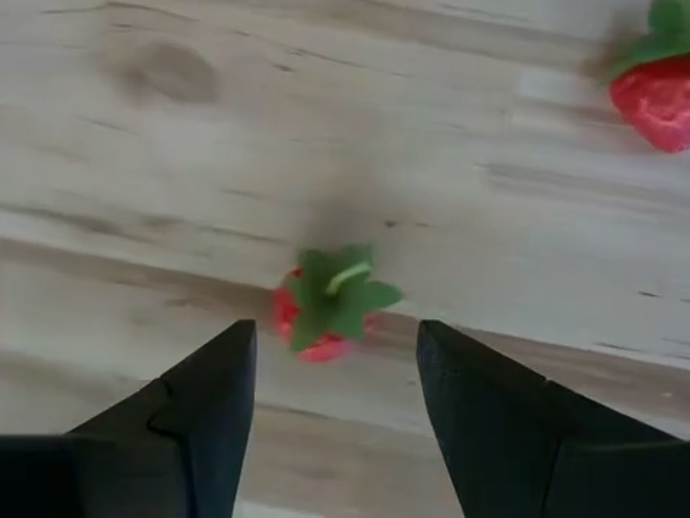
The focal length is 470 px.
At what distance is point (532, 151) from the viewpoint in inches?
6.24

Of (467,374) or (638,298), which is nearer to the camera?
(467,374)

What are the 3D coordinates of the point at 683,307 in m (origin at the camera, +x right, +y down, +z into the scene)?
(0.117, 0.017, 0.170)

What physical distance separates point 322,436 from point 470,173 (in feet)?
0.362

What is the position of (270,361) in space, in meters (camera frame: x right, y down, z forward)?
(-0.028, 0.038, 0.171)

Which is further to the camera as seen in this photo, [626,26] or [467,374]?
[626,26]

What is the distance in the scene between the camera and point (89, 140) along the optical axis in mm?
154

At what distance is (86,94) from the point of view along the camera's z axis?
15.1 cm

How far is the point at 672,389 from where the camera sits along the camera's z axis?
0.176 metres

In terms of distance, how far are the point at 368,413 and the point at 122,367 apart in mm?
95

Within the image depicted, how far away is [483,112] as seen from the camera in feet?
0.511

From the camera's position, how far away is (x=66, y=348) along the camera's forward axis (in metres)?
0.169

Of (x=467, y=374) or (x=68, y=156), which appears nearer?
(x=467, y=374)

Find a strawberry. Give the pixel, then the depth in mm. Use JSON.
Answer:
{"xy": [329, 305], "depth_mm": 139}

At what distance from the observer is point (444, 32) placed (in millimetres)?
151

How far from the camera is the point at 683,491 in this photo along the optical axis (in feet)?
0.146

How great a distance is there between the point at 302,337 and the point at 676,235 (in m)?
0.131

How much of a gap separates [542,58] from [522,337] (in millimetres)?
93
